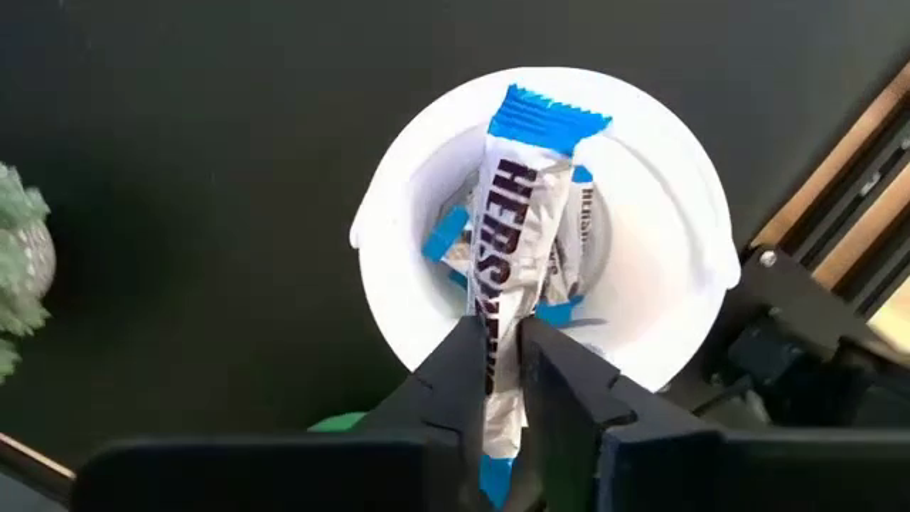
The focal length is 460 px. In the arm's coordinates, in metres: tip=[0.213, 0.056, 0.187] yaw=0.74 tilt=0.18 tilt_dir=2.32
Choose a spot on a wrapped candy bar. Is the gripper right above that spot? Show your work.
Wrapped candy bar: at (512, 270)
Spot straight below the gripper: (481, 230)
Gap right in the image: about -0.001 m
Gap up in the image: about 0.018 m, ignoring height (the point only appears below the landing spot because of the viewpoint)
Image right, in the arm's axes = (cos(yaw), sin(yaw)) = (cos(0.74), sin(0.74)) = (0.738, 0.674)
Image up, in the arm's axes = (-sin(yaw), cos(yaw)) = (-0.674, 0.738)
Move = gap right * image right + gap up * image up = -0.001 * (0.738, 0.674) + 0.018 * (-0.674, 0.738) = (-0.013, 0.013) m
New position = tip + move = (0.213, 0.056) + (-0.013, 0.013) = (0.200, 0.069) m
Length of the move = sqrt((-0.013)^2 + 0.013^2) = 0.018 m
Lined up (within 0.02 m)? 0.018 < 0.02, so yes
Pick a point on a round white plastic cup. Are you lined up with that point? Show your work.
Round white plastic cup: at (391, 270)
Spot straight below the gripper: (481, 230)
Gap right in the image: about -0.043 m
Gap up in the image: about -0.004 m
Image right, in the arm's axes = (cos(yaw), sin(yaw)) = (cos(0.74), sin(0.74)) = (0.738, 0.674)
Image up, in the arm's axes = (-sin(yaw), cos(yaw)) = (-0.674, 0.738)
Move = gap right * image right + gap up * image up = -0.043 * (0.738, 0.674) + (-0.004) * (-0.674, 0.738) = (-0.029, -0.032) m
New position = tip + move = (0.213, 0.056) + (-0.029, -0.032) = (0.184, 0.024) m
Length of the move = sqrt((-0.029)^2 + (-0.032)^2) = 0.043 m
Lined up (within 0.02 m)? 0.043 >= 0.02, so no
